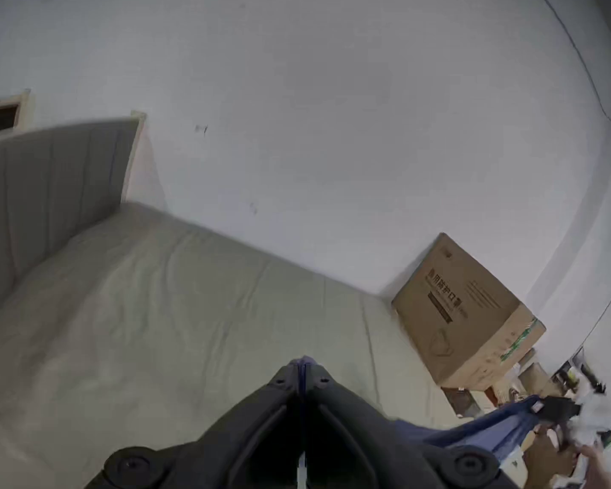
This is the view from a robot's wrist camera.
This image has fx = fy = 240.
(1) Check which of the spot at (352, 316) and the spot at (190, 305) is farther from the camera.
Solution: The spot at (352, 316).
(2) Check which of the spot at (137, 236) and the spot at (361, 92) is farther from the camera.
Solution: The spot at (361, 92).
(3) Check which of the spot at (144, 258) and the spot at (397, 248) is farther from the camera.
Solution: The spot at (397, 248).
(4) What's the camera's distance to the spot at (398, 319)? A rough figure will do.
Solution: 1188 millimetres.
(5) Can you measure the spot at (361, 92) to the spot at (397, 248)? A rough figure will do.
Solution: 774 millimetres.
